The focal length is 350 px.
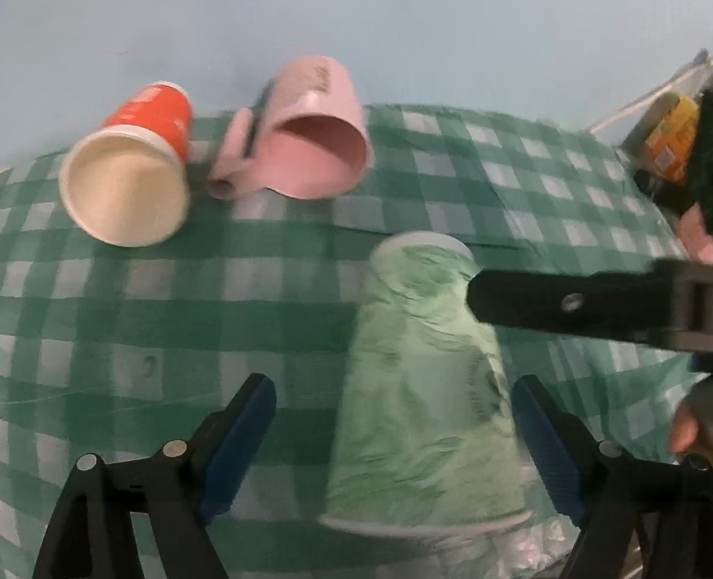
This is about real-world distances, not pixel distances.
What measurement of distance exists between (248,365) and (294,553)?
4.17 inches

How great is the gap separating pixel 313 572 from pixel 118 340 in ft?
0.556

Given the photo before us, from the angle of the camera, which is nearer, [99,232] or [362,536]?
[362,536]

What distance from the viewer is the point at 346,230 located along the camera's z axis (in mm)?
232

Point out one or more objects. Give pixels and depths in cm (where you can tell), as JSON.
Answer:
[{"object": "orange paper cup", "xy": [129, 174], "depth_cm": 18.8}, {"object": "pink mug", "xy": [310, 151], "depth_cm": 23.9}, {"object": "green leaf-print paper cup", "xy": [423, 399]}, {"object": "green checked tablecloth", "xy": [84, 332]}]

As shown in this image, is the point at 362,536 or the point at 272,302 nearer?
the point at 362,536

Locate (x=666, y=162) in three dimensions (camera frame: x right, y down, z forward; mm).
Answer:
(437, -183, 319)

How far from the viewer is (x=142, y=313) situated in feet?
0.600

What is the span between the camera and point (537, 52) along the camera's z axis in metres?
0.255

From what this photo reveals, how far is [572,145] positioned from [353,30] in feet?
0.986

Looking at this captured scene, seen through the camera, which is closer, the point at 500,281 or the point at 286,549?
the point at 500,281

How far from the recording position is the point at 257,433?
100 millimetres

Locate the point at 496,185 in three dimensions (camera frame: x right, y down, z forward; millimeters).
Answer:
(123, -93, 280)

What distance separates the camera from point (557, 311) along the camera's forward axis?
3.40 inches

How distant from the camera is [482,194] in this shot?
272mm

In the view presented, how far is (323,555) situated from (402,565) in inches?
1.66

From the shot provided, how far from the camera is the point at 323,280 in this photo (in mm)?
213

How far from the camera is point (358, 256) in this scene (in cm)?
22.4
